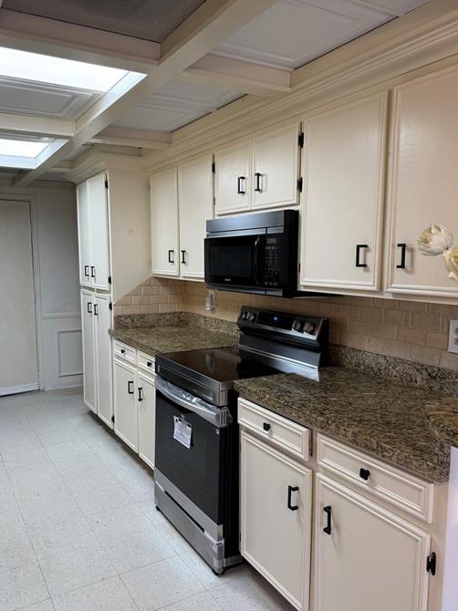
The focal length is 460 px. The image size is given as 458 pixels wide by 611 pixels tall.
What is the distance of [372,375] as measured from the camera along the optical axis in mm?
2144

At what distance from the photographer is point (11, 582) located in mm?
2144

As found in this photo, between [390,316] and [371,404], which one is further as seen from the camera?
[390,316]

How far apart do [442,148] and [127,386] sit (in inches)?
101

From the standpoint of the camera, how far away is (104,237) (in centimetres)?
364

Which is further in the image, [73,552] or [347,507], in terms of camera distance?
[73,552]

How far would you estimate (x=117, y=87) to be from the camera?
7.16 feet

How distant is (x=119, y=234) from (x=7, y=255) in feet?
6.43

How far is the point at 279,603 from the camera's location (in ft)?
6.60

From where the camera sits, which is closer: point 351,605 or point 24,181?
point 351,605

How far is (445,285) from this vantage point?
1534 mm

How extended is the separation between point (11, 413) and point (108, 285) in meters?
1.81

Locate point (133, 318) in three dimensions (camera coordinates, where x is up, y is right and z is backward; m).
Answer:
(-0.11, -0.76, -3.68)

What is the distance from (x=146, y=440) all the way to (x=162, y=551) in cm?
82

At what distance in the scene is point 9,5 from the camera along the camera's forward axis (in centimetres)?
150

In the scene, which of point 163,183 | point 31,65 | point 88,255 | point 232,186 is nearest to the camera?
point 31,65

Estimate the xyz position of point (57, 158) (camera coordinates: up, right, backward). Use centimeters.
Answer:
(108, -125, -340)

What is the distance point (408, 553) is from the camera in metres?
1.36

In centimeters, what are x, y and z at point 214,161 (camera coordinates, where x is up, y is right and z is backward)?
(86, -9, -279)

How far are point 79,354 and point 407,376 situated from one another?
4.14m

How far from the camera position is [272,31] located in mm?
1669

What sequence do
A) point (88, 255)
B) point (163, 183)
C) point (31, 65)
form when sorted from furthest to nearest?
point (88, 255) → point (163, 183) → point (31, 65)

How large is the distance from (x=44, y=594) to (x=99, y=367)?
6.59 ft
